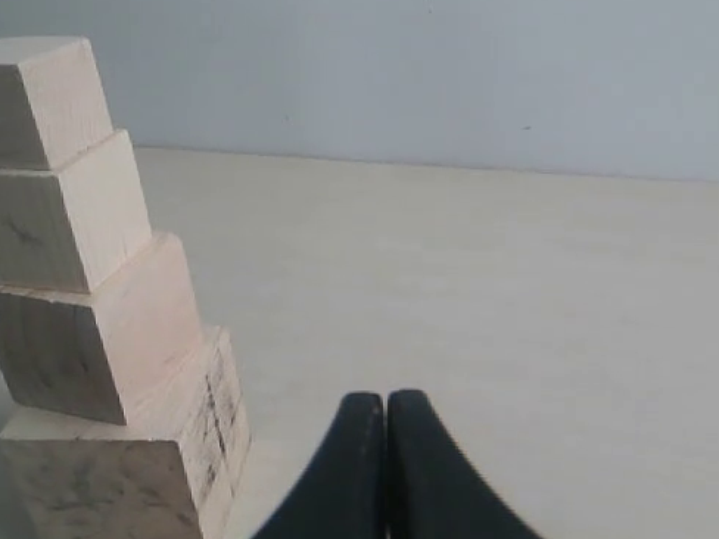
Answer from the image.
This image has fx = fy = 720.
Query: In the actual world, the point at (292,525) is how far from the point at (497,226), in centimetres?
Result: 53.6 centimetres.
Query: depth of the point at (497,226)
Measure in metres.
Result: 0.599 metres.
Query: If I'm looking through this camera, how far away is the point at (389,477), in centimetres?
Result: 10.1 centimetres.
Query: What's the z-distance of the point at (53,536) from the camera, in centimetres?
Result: 34.1 centimetres.
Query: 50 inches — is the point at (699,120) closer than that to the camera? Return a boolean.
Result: True
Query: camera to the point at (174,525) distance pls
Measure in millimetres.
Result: 329 millimetres.
